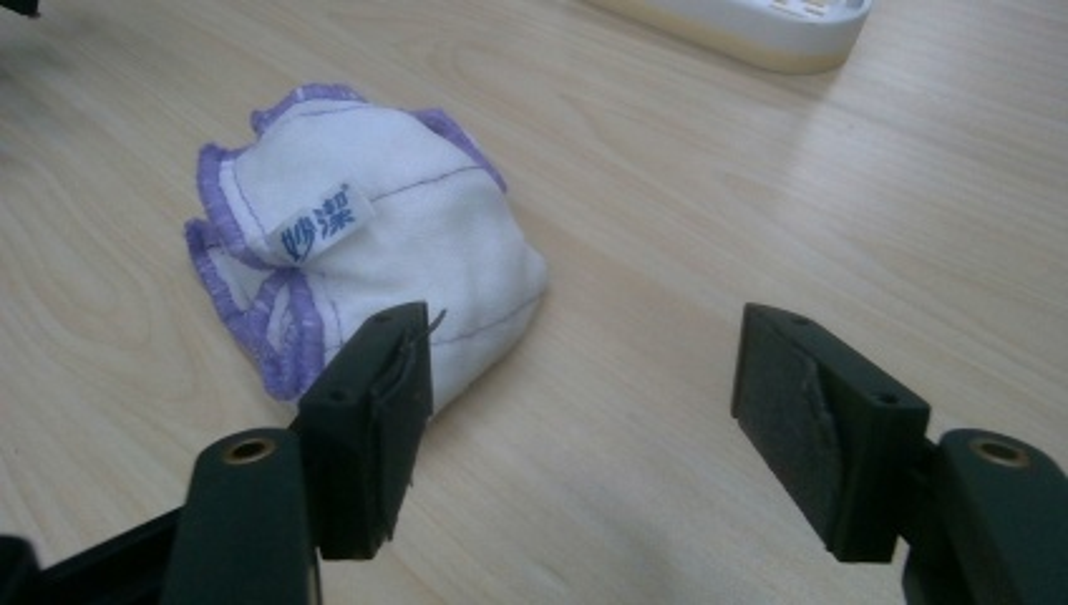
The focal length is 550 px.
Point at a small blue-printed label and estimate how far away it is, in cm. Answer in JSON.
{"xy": [316, 228], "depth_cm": 13.7}
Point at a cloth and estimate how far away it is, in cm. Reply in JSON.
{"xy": [358, 223], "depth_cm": 13.9}
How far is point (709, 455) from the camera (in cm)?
15.3
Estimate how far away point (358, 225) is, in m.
0.139
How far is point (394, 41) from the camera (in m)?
0.293
